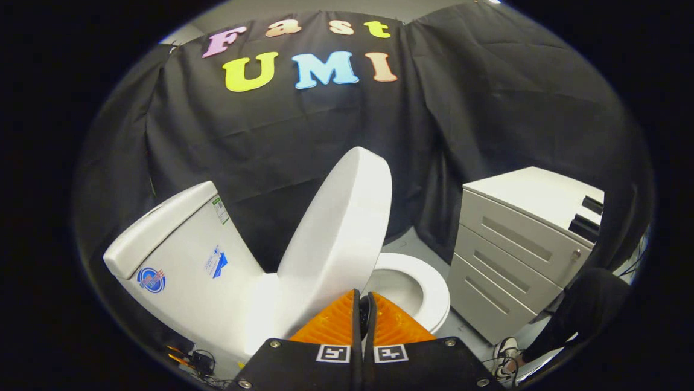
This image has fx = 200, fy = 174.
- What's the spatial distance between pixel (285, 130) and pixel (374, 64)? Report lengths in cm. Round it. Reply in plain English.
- The straight-line distance between pixel (285, 130) and pixel (374, 64) is 72 cm.
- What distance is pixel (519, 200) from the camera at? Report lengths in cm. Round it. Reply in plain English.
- In this image, the depth of pixel (519, 200) is roughly 29 cm.
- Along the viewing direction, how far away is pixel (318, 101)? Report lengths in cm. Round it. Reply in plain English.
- The z-distance from the camera to pixel (318, 101) is 91 cm.
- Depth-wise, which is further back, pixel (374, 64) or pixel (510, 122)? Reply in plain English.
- Of pixel (374, 64) and pixel (510, 122), the one with the larger depth is pixel (374, 64).
